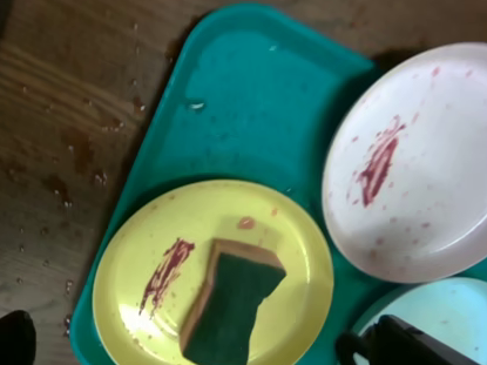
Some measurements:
alignment move for the white plate near [458, 109]? Reply in plain English.

To aim the arm at the white plate near [458, 109], jog it 0.193m right and 0.006m up.

How much does the wrist need to advance for the fingertips to be even with the sponge near [244, 277]? Reply in plain English.

Ignoring sideways offset, the sponge near [244, 277] is ahead of the fingertips along the approach axis by 0.153m.

Test item: indicate whether the sponge near [244, 277] is located left or right of the gripper. Reply in plain English.

Measured against the claw, the sponge near [244, 277] lies right.

Lateral shift needed to align the end effector with the yellow-green plate near [208, 209]? Reply in plain English.

Centering the tool tip on the yellow-green plate near [208, 209] calls for a sideways translation of 0.004m right.

How far must you still advance to be level with the yellow-green plate near [208, 209]? Reply in plain English.

Only counting the approach direction, the yellow-green plate near [208, 209] is forward of the fingertip plane by 0.184m.

Tool tip moves 0.1m along its heading. Still short of the white plate near [458, 109] afterwards?

Yes

